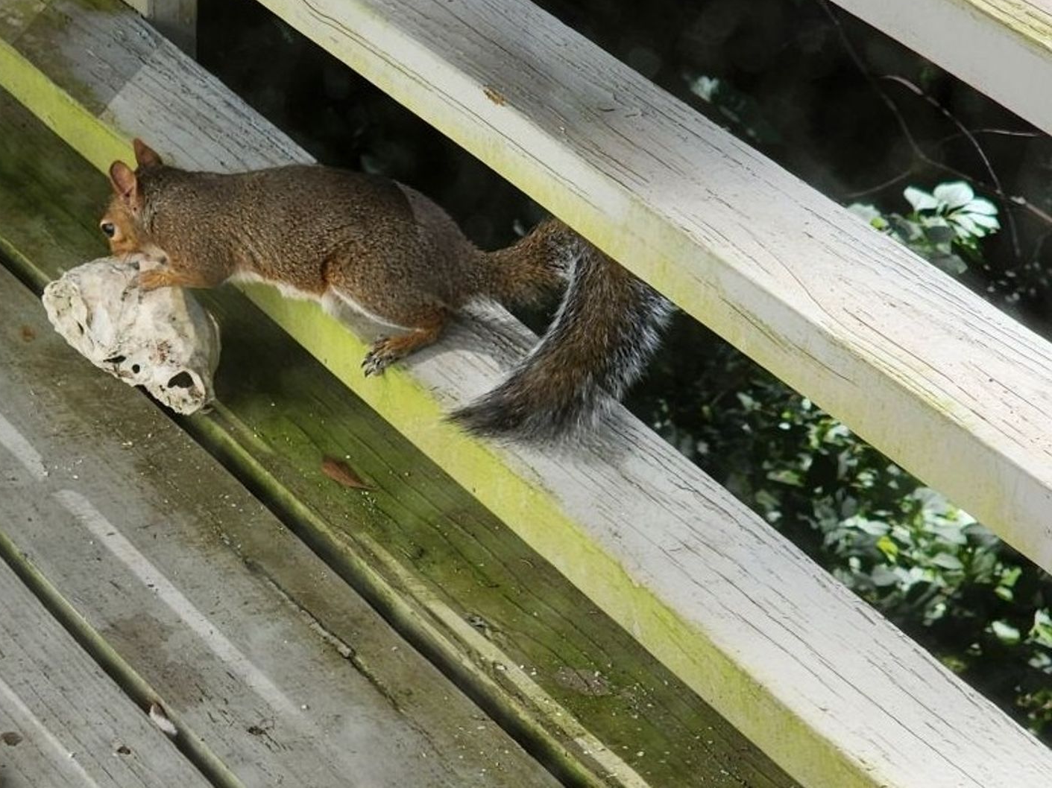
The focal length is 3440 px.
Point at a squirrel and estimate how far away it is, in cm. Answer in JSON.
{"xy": [394, 272], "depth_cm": 159.2}
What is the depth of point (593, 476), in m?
1.494
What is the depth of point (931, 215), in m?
1.865
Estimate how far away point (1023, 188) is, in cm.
202.0
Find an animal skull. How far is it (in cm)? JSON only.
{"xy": [136, 331], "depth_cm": 164.2}
